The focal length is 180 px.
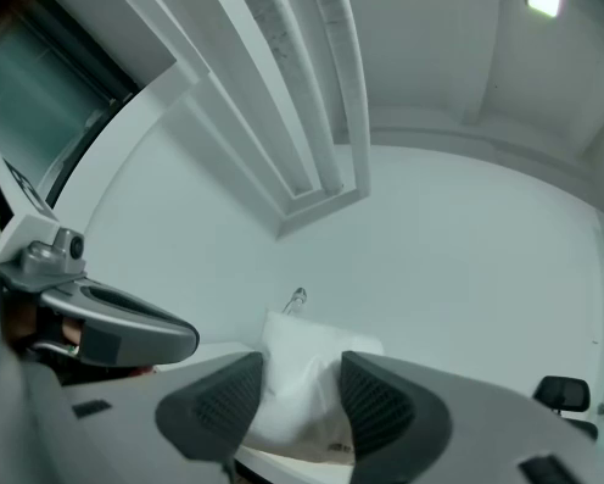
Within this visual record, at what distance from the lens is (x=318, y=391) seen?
0.305 ft

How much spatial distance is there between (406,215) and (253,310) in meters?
1.080

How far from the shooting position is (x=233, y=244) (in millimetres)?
896

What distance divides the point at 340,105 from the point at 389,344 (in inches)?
79.42

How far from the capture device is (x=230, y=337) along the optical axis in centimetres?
90.7

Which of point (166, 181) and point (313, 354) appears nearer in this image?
point (313, 354)

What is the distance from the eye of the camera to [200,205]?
2.342 feet

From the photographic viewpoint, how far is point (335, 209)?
1183mm

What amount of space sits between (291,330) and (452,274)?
102.3 cm

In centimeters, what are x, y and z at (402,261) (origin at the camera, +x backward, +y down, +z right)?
(-90.1, 9.5, 53.0)

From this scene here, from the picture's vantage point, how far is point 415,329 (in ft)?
2.421

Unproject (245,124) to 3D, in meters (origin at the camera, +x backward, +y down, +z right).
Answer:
(-0.866, -0.615, -0.288)

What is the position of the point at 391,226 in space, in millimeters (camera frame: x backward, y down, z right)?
(-1006, -97, 513)

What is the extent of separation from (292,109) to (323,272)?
0.908 metres

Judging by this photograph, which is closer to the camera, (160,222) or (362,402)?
(362,402)

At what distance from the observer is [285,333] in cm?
11.6

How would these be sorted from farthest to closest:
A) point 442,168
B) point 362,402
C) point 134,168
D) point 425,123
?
point 425,123 → point 442,168 → point 134,168 → point 362,402

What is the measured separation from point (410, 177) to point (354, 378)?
52.18 inches

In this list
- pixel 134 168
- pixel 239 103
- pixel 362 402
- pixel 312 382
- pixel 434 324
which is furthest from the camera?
pixel 239 103

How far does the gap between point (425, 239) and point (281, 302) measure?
2.906 ft

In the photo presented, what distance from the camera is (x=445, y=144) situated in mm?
1279

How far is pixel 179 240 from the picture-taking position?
642 mm
